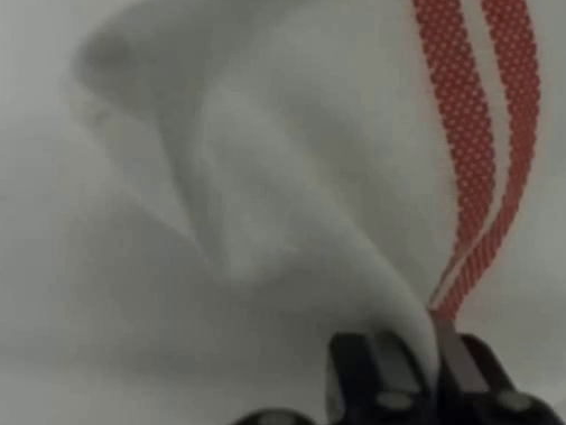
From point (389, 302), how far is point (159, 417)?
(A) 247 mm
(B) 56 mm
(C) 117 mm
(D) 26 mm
(C) 117 mm
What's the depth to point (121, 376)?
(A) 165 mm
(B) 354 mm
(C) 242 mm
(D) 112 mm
(C) 242 mm
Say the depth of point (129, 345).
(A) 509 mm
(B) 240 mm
(B) 240 mm
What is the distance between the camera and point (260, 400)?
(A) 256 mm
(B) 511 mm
(A) 256 mm
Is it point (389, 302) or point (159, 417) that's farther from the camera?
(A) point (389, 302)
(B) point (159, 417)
(B) point (159, 417)
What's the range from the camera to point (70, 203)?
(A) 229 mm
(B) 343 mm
(A) 229 mm
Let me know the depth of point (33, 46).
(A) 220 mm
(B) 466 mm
(A) 220 mm
